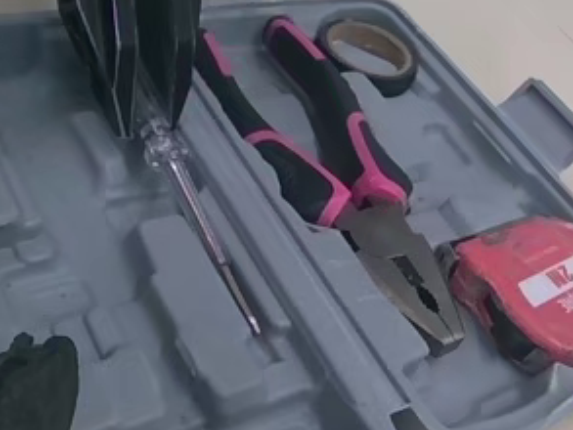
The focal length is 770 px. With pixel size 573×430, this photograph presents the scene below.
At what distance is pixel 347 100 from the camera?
0.285 meters

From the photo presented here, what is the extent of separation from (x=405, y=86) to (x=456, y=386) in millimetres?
138

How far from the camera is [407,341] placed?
0.223 m

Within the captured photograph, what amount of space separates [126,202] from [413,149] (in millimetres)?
115

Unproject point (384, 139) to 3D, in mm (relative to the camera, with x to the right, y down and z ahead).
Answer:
(37, -28, 290)

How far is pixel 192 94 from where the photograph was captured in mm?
265

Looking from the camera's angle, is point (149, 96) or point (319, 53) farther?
point (319, 53)

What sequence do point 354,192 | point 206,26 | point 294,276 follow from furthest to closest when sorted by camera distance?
point 206,26
point 354,192
point 294,276

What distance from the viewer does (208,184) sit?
24.4 cm

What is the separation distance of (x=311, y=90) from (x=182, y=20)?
0.229 feet

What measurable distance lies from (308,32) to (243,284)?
14.3cm

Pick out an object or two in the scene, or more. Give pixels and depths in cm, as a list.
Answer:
- red tape measure (548,286): 24.7 cm

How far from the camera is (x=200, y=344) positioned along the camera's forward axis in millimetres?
203

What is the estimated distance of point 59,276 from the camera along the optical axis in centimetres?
21.1

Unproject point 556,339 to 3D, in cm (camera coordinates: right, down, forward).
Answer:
(8.3, 3.8, 23.1)

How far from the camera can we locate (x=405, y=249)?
0.812ft

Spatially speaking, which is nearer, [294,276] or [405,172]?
[294,276]

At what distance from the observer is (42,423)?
0.085m
